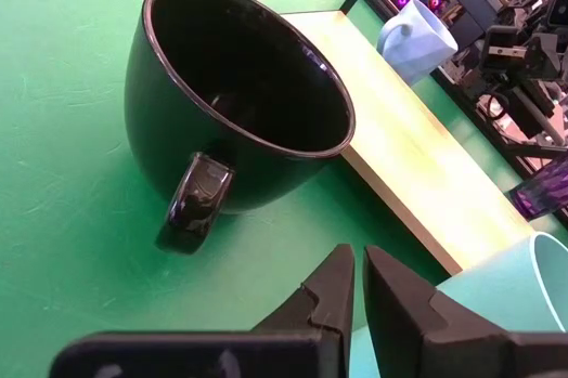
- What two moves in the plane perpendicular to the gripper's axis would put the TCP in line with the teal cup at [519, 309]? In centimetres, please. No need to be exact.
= 6 right / 3 down
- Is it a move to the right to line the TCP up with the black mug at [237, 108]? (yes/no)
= No.
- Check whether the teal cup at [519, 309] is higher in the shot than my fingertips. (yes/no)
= No.
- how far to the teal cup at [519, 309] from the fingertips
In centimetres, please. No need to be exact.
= 7
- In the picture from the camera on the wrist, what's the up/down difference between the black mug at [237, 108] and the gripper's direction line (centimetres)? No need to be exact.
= 3 up
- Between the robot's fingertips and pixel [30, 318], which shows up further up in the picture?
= The robot's fingertips.
